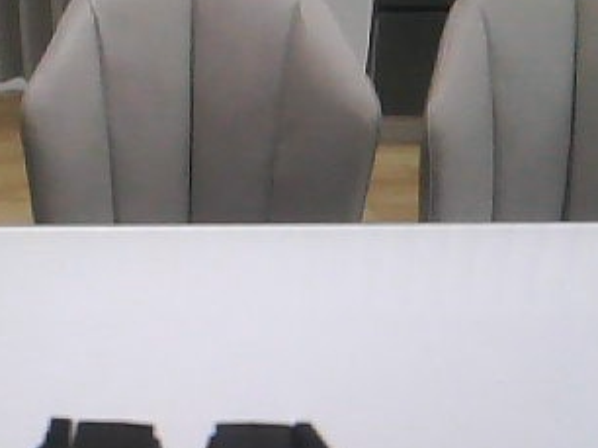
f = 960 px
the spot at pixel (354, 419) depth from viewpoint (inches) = 24.6
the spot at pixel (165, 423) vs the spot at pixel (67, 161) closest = spot at pixel (165, 423)
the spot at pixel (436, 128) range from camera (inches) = 48.5
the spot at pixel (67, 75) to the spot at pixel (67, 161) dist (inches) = 4.2
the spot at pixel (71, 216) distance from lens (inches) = 47.9
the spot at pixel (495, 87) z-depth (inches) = 51.7
